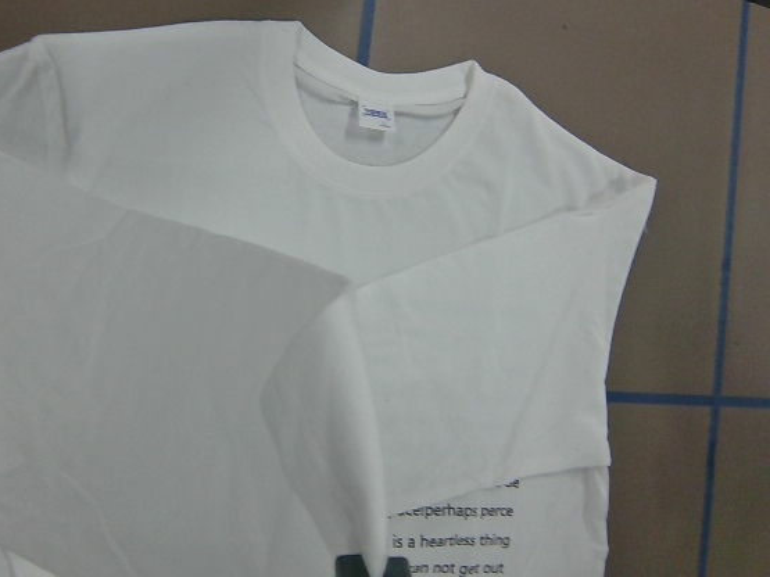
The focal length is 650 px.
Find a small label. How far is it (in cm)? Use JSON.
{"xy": [376, 118], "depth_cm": 50.2}
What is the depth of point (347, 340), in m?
0.199
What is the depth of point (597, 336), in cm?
55.9
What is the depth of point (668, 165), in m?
0.602
